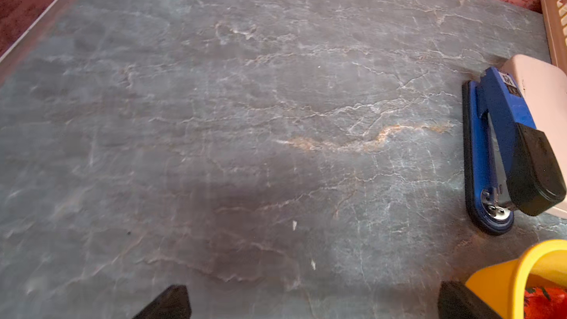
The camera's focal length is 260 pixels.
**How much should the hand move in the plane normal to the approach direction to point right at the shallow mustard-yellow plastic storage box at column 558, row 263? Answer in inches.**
6.2 to the right / 2.0 down

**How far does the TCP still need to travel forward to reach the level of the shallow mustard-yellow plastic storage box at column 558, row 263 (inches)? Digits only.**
2.2

